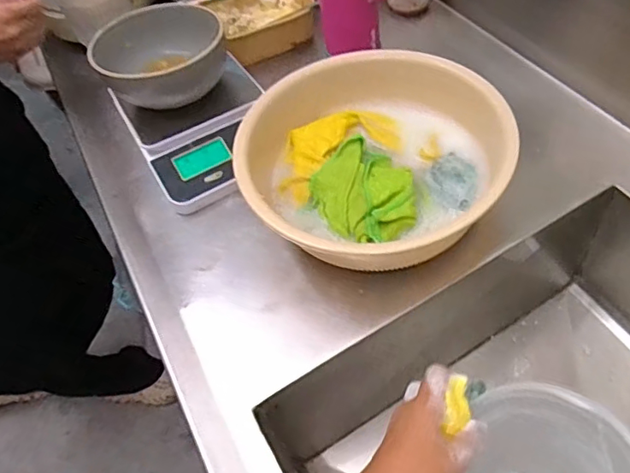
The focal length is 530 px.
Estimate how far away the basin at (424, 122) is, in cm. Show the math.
Opposite edges: (233, 158), (519, 158)
Actual size ≈ 28.7 cm
Apparent size = 519 - 233 = 286 px
Distance = focal length × actual size / apparent size = 530 × 28.7 / 286 = 53.2 cm
